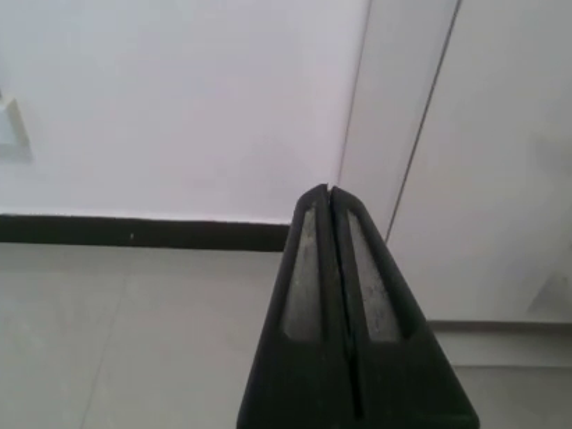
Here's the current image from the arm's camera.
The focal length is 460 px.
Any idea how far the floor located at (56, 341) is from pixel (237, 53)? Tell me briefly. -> Estimated: 57.8 centimetres.
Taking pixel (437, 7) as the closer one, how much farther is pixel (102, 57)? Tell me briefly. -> I'd say 29.1 centimetres.
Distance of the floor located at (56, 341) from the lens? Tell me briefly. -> 78.4 centimetres from the camera.
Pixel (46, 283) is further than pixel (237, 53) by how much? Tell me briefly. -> Pixel (46, 283) is farther by 13.1 centimetres.
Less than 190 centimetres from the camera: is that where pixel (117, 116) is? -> yes
